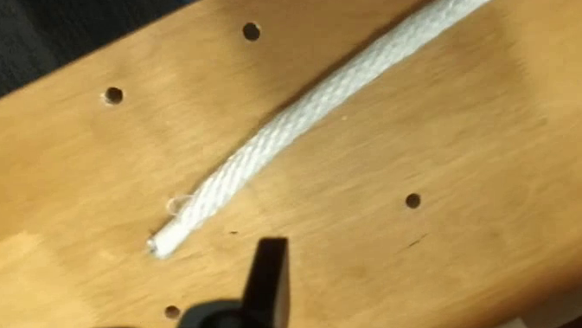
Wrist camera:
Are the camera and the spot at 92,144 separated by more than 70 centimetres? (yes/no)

no

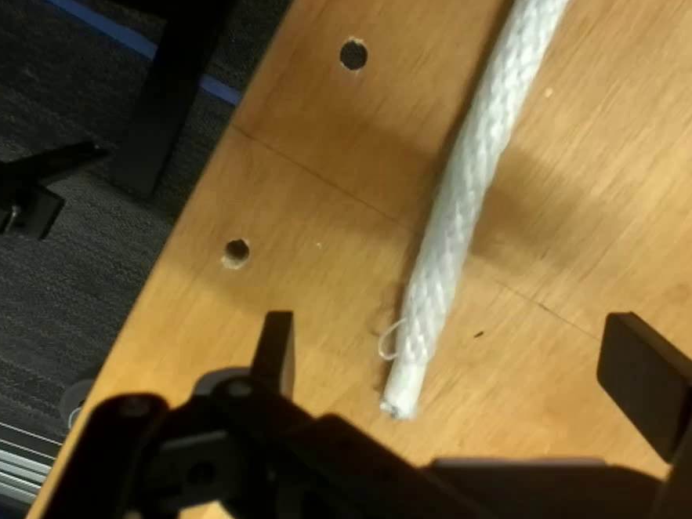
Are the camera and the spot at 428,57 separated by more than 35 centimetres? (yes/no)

no

